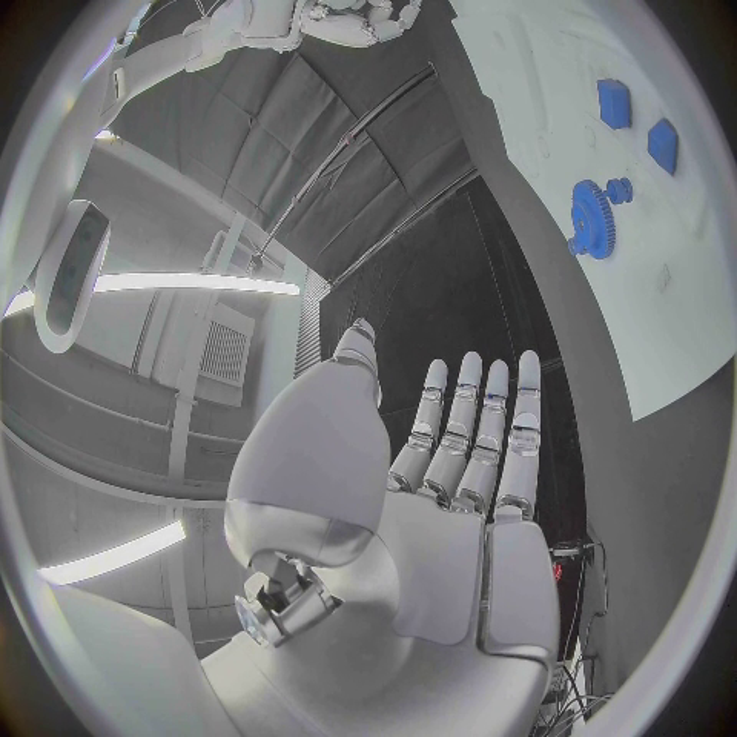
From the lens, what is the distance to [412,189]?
0.930 meters

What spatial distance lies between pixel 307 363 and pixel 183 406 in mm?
1070

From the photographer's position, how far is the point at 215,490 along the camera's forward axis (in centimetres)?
131.7

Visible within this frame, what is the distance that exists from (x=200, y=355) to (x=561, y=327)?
210.0 cm

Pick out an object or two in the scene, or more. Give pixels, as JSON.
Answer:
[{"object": "gear", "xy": [590, 208]}]

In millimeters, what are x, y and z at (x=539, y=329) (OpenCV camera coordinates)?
(557, -109, 568)

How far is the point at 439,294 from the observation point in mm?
802

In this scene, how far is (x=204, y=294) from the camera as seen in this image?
1.526 metres

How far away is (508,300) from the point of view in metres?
0.633

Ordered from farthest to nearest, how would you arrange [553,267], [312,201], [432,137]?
[312,201]
[432,137]
[553,267]

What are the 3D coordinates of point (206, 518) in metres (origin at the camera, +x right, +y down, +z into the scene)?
(-1.451, 1.038, 1.322)

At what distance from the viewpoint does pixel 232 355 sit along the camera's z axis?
1.673 metres

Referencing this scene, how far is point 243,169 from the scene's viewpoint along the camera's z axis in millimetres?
797

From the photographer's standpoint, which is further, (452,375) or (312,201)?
(312,201)

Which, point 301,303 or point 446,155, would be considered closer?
point 446,155

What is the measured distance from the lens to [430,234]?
88.0 centimetres

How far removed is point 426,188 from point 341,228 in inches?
20.48

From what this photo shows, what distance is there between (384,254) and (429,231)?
0.842 feet
